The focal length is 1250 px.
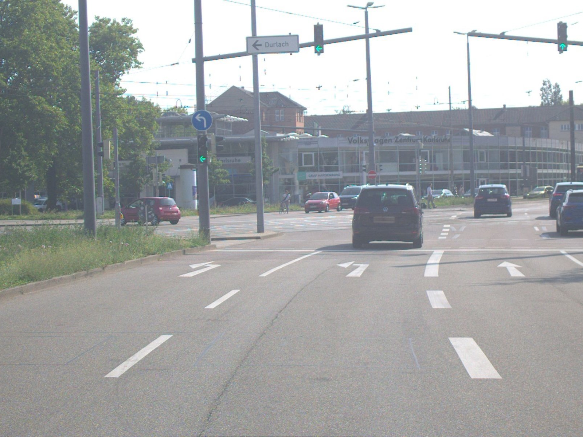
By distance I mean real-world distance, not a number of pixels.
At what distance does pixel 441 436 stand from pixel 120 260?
16174 mm

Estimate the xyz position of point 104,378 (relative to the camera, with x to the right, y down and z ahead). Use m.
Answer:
(-1.53, 1.30, 10.19)

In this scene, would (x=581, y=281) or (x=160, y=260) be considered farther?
(x=160, y=260)

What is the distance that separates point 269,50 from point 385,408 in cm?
2720

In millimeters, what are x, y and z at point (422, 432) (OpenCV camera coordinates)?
(848, 1384, 8135)

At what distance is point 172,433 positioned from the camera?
316 inches

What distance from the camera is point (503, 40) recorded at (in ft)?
118

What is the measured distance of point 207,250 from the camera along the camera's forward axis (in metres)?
31.6

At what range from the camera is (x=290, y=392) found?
9.47m

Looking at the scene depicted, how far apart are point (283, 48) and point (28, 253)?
13.6 meters

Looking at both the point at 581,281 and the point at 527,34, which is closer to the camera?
the point at 581,281

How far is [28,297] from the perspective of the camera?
58.7 ft

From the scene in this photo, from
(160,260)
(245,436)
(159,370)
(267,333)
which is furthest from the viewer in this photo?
(160,260)

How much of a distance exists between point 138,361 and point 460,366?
289cm

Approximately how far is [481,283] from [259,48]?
16402mm

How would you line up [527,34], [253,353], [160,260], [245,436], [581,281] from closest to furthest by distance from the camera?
1. [245,436]
2. [253,353]
3. [581,281]
4. [160,260]
5. [527,34]

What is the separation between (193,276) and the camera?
22367 mm

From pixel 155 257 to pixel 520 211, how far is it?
1411 inches

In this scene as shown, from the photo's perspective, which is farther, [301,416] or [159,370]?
[159,370]

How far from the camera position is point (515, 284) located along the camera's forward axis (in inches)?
806

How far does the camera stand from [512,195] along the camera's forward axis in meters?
59.5

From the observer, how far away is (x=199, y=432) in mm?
8045

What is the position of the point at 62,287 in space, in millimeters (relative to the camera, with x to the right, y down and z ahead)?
(-3607, 1083, 19578)
